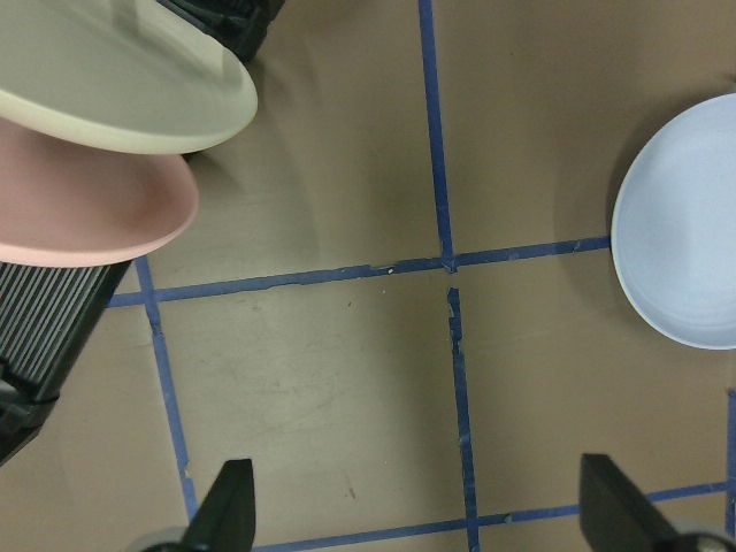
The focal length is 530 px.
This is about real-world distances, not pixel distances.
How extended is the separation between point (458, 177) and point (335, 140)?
0.10m

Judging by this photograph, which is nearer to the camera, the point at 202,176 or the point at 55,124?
the point at 55,124

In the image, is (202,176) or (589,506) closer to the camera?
(589,506)

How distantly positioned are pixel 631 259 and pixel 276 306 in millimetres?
300

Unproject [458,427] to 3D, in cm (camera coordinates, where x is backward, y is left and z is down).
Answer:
(-47.1, -7.5, 13.5)

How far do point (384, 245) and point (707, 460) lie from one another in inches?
14.09

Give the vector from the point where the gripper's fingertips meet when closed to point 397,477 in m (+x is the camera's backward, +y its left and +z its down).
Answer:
(-0.317, -0.010, 0.124)

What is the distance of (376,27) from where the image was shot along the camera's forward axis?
408 millimetres

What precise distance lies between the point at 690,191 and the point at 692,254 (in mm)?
53

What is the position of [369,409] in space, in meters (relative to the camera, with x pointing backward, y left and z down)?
(-0.465, 0.003, 0.118)

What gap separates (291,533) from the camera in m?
0.48

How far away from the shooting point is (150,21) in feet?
1.11

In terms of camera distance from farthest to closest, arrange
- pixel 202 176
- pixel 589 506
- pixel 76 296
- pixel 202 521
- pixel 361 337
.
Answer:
pixel 361 337
pixel 202 176
pixel 76 296
pixel 589 506
pixel 202 521

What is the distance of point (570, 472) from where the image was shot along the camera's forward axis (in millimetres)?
482

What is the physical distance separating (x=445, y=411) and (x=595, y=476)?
0.34 metres

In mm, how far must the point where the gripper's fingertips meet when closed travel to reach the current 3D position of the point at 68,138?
225

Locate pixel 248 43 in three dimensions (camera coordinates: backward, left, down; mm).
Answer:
(-377, 88, -164)

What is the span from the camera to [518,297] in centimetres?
45.1

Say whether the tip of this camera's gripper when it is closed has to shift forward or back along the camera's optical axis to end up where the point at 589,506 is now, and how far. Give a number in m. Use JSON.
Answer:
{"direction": "back", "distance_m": 0.021}

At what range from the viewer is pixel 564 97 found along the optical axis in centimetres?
42.3

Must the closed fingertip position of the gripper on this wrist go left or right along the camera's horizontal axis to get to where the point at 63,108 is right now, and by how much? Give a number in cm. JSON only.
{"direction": "left", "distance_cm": 15.8}

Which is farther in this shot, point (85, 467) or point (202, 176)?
point (85, 467)

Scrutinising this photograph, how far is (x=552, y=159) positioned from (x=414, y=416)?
24.7cm

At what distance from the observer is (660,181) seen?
1.426ft

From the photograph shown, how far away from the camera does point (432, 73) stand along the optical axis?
416 mm

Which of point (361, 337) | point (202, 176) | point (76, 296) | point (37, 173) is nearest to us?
point (37, 173)

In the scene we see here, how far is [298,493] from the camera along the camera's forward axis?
0.48m
